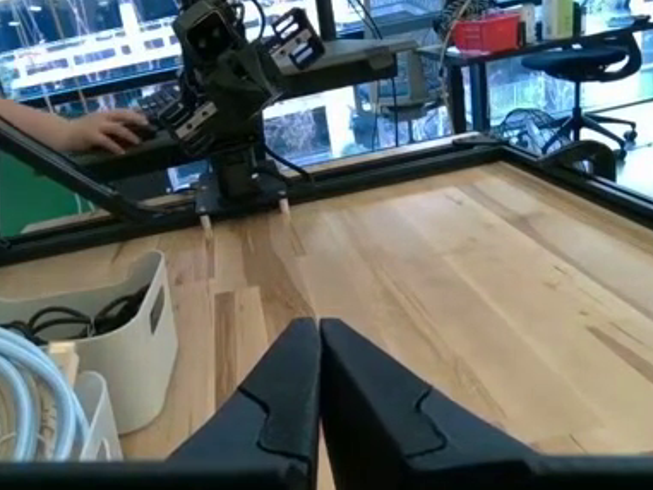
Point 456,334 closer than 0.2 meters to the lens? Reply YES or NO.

NO

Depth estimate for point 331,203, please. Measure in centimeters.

Depth: 75.0 centimeters.

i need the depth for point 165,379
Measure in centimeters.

Somewhere near 40.4 centimeters.

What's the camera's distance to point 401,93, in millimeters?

Somewhere near 3198 millimeters.

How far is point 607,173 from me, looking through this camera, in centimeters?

Its depth is about 68.5 centimeters.

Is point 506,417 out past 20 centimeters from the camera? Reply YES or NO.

YES

